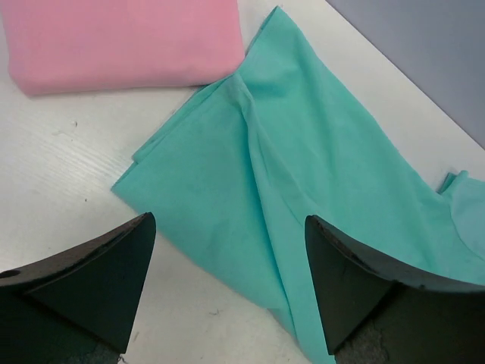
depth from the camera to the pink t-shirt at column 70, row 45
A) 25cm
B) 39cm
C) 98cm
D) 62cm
A)
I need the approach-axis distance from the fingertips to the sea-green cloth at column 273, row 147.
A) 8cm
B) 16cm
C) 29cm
B)
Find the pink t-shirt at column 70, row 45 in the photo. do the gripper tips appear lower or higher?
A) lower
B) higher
A)
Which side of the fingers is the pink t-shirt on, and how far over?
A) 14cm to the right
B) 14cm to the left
B)
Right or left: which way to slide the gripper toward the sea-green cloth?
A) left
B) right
B)
